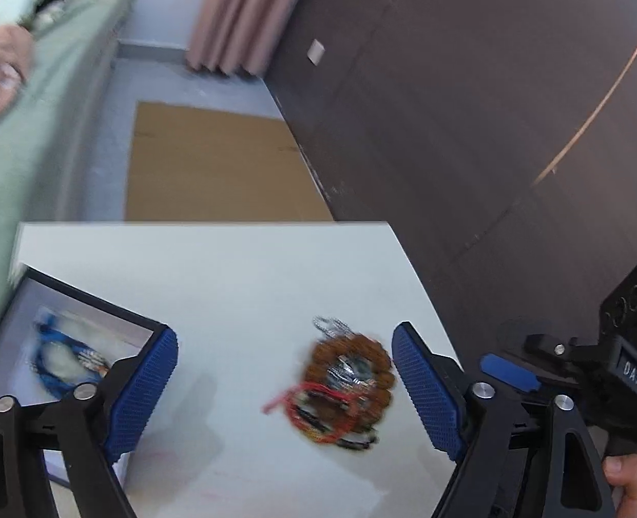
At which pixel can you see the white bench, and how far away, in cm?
(232, 274), 28.2 cm

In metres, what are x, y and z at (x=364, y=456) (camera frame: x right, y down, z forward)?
(0.045, 0.173, 0.237)

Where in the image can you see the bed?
[1,146]

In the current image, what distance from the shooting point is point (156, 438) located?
0.173 meters

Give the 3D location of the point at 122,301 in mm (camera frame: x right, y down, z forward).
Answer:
(-154, 35, 215)

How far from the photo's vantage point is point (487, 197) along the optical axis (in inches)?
25.56

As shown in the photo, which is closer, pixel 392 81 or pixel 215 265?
pixel 215 265

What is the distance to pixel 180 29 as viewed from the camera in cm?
116.2

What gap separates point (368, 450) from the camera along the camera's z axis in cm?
24.2

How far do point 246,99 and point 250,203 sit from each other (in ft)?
2.346

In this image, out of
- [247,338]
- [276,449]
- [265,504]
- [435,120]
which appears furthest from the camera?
[435,120]

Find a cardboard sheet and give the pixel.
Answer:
[211, 161]

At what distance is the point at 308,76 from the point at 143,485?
1418mm

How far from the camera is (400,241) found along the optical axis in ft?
2.884

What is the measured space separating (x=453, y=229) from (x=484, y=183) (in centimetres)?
14.0

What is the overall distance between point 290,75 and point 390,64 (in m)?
0.655

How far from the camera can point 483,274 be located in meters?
0.666

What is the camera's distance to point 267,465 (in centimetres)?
19.9

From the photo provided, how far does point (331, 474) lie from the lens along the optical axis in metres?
0.216

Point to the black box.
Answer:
(78, 356)

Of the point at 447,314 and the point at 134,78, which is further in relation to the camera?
the point at 134,78
